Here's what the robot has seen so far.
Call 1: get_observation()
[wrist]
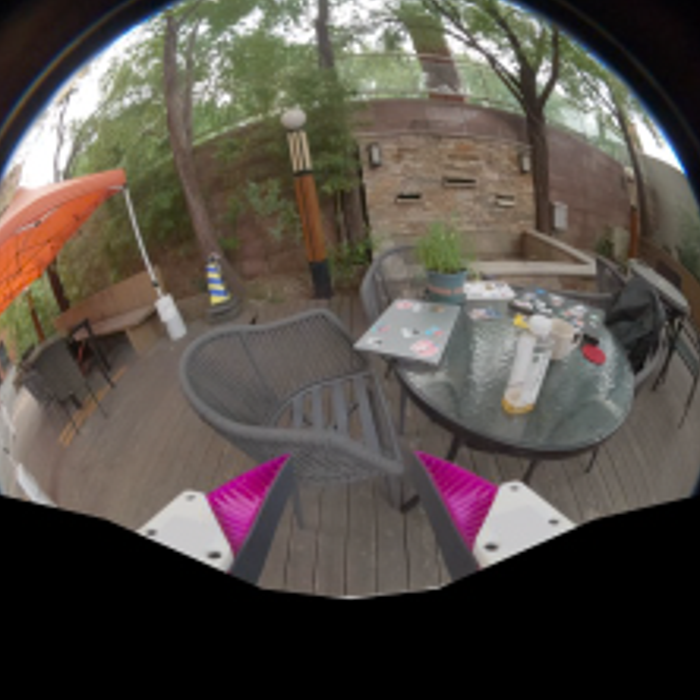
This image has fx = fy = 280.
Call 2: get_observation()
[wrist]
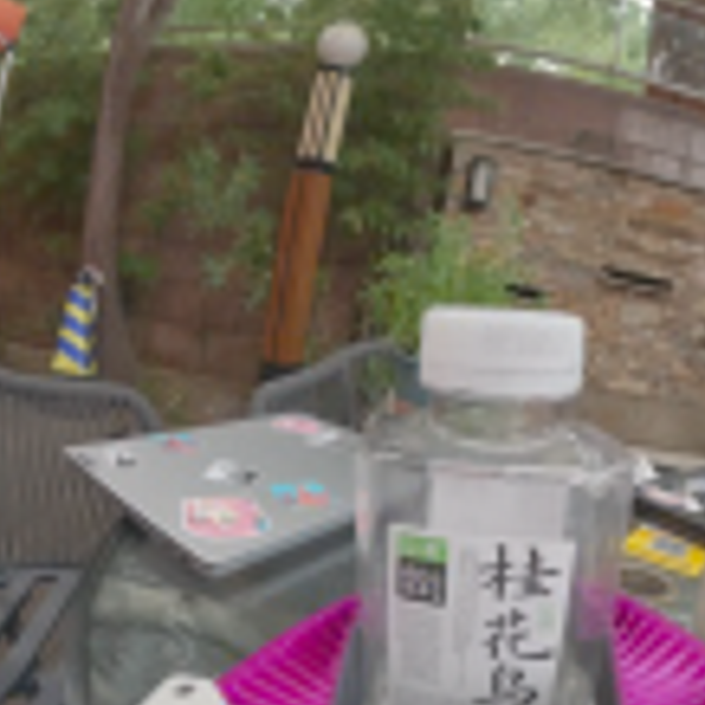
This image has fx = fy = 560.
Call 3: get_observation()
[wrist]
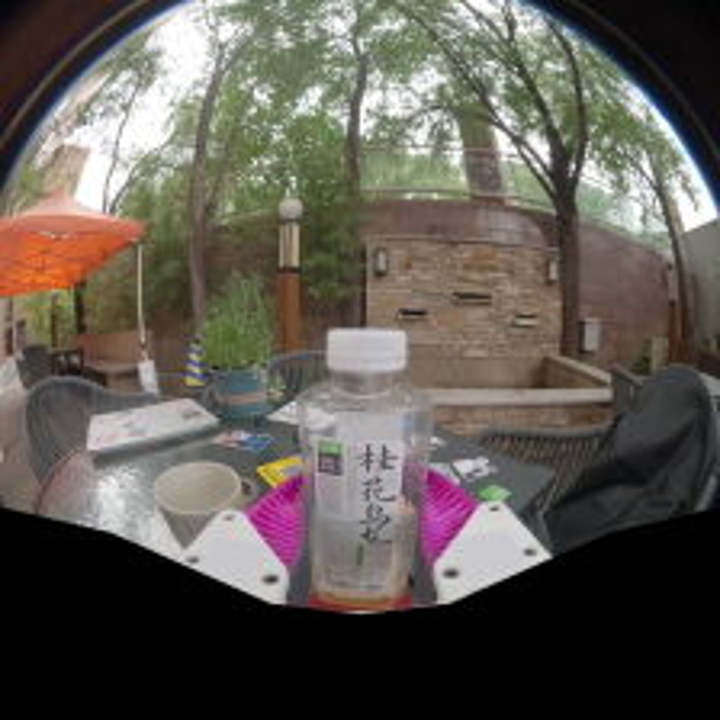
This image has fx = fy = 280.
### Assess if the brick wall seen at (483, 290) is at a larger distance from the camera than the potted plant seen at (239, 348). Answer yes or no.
Yes.

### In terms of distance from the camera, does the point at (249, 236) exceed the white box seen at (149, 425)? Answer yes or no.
Yes.

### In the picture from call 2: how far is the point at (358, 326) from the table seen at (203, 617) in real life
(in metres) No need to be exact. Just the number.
3.2

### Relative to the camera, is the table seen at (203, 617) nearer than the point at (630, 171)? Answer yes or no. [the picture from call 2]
Yes.

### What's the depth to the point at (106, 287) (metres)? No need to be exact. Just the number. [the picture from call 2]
3.0

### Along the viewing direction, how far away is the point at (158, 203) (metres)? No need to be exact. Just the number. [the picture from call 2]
3.2

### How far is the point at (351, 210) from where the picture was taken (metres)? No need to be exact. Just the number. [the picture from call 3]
2.7

